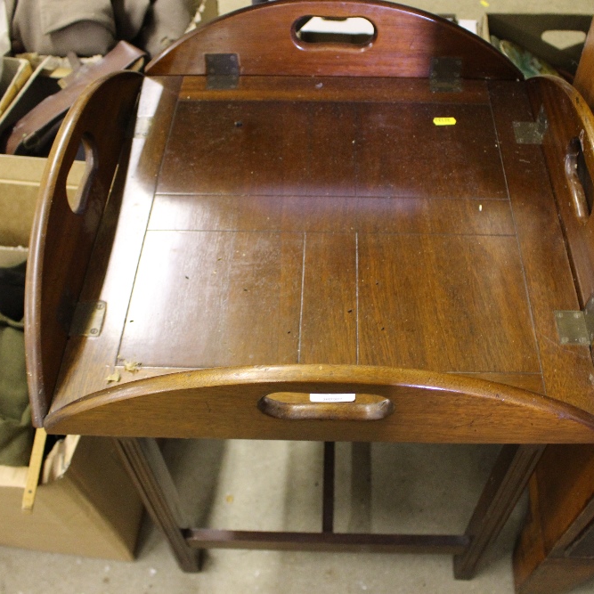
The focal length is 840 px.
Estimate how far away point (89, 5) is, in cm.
124.8
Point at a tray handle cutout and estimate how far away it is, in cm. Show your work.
Pixel: (333, 33)
Endpoints: (290, 32), (376, 33)
Apparent size = √((376 − 290)² + (33 − 32)²) = 86 px
Actual size ≈ 12.9 cm
Distance from the camera = focal length × actual size / apparent size = 840 × 12.9 / 86 = 126.0 cm
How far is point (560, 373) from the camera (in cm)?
76.9
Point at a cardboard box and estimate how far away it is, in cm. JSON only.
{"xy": [10, 174], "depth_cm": 111.3}
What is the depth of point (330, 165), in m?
0.909
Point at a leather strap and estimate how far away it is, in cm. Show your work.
Pixel: (66, 98)
Endpoints: (5, 150), (130, 44)
Apparent size = √((130 − 5)² + (150 − 44)²) = 164 px
Actual size ≈ 22.7 cm
Distance from the camera = focal length × actual size / apparent size = 840 × 22.7 / 164 = 116.3 cm
